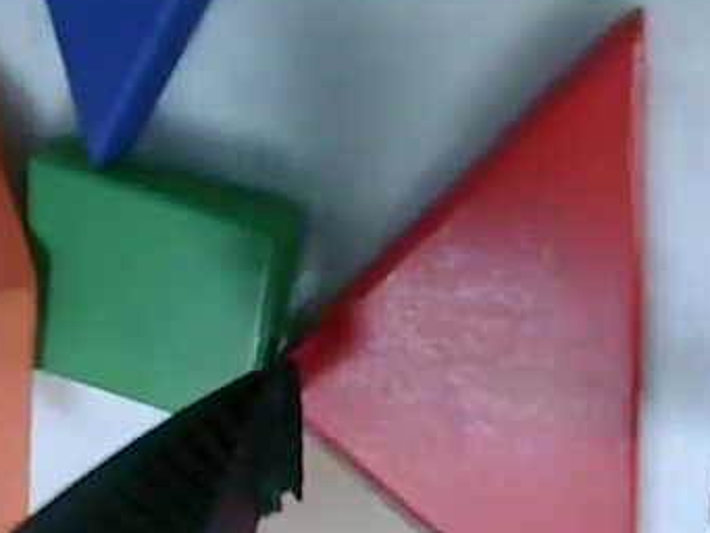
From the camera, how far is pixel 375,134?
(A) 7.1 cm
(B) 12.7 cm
B
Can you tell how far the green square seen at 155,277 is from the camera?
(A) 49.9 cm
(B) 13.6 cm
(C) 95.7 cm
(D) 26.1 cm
B
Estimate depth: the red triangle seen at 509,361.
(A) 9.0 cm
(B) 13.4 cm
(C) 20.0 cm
B
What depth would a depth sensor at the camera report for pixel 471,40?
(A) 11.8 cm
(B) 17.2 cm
A
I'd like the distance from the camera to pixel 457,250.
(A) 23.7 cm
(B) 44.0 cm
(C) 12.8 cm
C
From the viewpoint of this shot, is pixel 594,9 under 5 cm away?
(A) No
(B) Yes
A
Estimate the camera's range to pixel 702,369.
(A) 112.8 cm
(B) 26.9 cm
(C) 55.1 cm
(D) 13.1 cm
D
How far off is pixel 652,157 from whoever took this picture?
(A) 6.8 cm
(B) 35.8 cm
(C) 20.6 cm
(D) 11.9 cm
D
